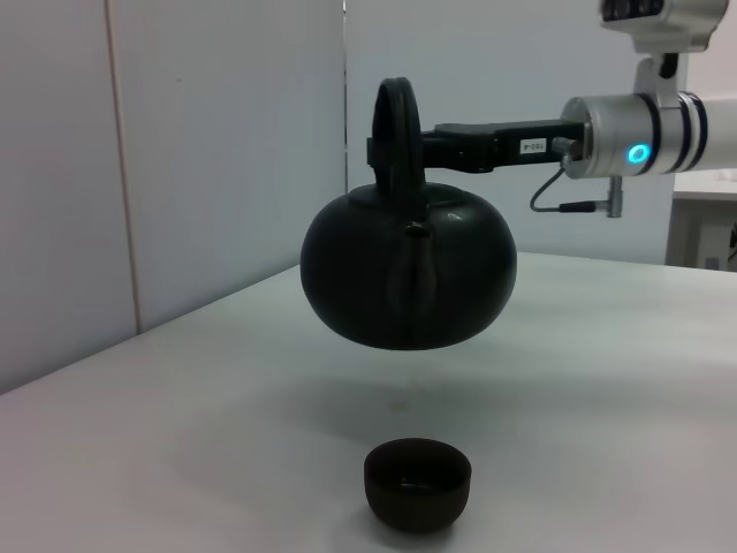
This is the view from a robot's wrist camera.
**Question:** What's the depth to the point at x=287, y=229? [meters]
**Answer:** Depth: 0.808 m.

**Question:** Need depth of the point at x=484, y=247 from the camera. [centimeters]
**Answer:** Depth: 37.2 cm.

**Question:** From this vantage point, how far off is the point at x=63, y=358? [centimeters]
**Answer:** 54.2 cm.

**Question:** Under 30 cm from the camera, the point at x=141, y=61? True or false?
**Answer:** false

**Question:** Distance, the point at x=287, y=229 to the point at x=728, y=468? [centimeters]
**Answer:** Straight line: 53.7 cm.

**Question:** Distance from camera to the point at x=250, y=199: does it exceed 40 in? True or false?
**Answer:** false

